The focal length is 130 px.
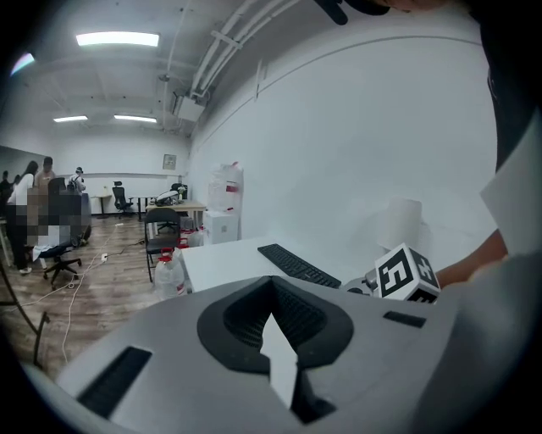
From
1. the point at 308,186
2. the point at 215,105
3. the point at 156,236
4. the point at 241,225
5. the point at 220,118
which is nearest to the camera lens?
the point at 308,186

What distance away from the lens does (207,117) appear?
2502mm

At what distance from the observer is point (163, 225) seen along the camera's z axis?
2.773 metres

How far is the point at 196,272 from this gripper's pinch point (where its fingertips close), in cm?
48.8

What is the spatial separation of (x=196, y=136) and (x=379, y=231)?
4925 millimetres

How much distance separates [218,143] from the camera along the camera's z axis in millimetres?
1788

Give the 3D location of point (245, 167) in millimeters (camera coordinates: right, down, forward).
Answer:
(-240, -469, 1211)

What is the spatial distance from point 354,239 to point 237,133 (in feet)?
5.070

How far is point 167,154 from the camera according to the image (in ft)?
12.427

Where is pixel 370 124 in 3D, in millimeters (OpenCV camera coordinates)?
(477, -427, 432)

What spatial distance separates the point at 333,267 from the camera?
0.598m

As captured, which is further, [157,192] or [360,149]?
[157,192]

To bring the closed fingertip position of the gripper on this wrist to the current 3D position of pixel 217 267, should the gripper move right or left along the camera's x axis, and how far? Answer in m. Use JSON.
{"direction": "left", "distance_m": 0.235}

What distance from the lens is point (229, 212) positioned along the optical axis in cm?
125.8

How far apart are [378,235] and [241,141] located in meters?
1.425

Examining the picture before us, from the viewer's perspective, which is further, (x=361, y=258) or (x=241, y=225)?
(x=241, y=225)

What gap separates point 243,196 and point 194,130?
4657 millimetres

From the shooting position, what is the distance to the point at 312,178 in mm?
693

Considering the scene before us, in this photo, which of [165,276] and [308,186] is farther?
[165,276]

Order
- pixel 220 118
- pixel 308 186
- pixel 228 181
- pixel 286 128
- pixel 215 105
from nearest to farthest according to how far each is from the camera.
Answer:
pixel 308 186 < pixel 286 128 < pixel 228 181 < pixel 220 118 < pixel 215 105

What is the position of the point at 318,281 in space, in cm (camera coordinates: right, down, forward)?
(19.4, 26.5, 45.1)

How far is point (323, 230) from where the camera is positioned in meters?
0.652

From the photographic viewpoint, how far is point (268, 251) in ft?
2.270

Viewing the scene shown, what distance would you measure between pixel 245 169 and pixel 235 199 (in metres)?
0.320

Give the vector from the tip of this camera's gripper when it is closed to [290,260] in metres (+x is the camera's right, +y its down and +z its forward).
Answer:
(0.097, 0.172, 0.491)

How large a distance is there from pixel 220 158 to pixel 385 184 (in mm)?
1888

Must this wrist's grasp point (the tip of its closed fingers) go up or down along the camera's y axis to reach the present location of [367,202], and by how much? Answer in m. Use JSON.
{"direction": "up", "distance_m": 0.109}
